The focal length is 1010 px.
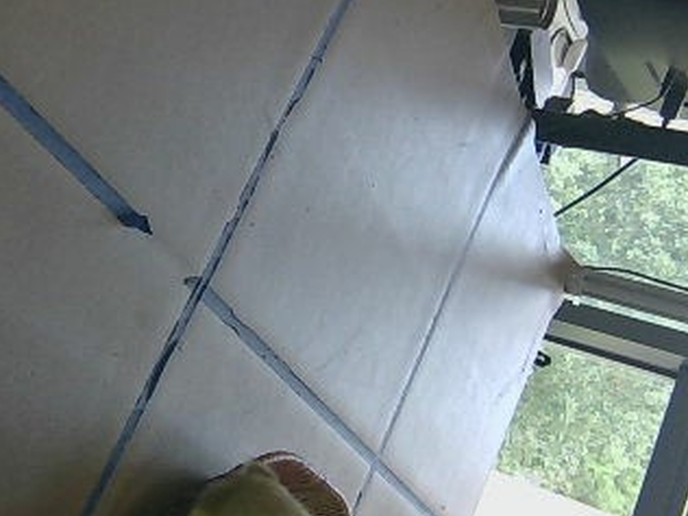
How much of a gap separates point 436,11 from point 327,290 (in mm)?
245

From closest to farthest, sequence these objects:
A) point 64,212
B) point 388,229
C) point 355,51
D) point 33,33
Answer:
point 33,33 → point 64,212 → point 355,51 → point 388,229

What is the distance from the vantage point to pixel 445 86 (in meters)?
0.88

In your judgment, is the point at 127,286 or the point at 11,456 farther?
the point at 127,286

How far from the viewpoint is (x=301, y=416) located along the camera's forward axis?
79.2cm

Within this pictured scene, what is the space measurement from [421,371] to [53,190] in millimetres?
588

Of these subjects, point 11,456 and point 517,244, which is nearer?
point 11,456

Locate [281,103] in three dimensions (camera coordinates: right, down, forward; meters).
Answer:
(-0.040, -0.099, 0.648)

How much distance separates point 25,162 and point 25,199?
0.059 feet

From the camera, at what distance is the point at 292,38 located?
63.8 centimetres

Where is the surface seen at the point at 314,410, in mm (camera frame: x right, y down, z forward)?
(-24, 121, 810)

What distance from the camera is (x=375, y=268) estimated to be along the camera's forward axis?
2.783 ft

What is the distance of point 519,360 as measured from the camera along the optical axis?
4.324ft

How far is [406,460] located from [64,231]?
0.61 meters

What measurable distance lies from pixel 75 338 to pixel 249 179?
16.7 centimetres

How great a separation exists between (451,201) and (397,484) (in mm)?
290

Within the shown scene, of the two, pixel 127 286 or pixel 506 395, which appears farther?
pixel 506 395

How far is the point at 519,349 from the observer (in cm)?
130.3

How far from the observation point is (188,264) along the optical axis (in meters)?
0.60

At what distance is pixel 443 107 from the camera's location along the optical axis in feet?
2.92

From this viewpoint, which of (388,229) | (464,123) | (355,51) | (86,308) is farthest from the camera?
(464,123)

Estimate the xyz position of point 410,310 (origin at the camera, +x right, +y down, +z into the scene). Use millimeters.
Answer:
(60, 48, 938)

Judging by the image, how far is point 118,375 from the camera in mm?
567
